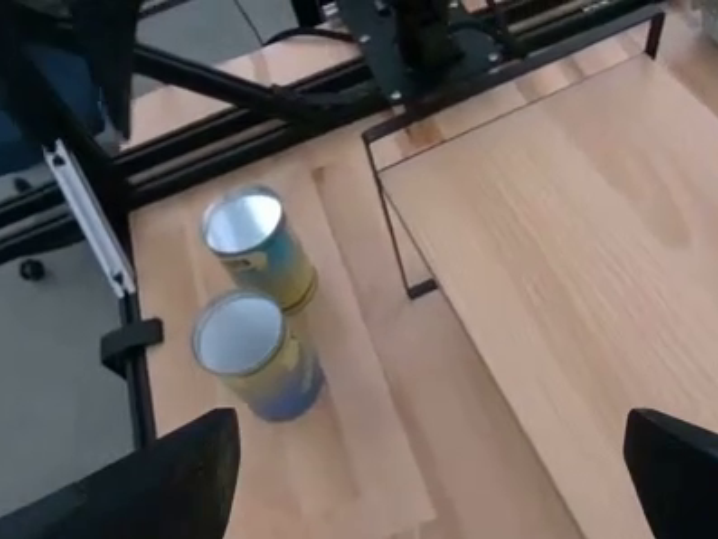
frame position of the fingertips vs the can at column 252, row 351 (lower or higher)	lower
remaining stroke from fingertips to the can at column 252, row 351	27 centimetres
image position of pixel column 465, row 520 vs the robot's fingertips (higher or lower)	lower
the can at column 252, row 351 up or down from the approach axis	down
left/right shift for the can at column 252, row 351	left: 10 centimetres
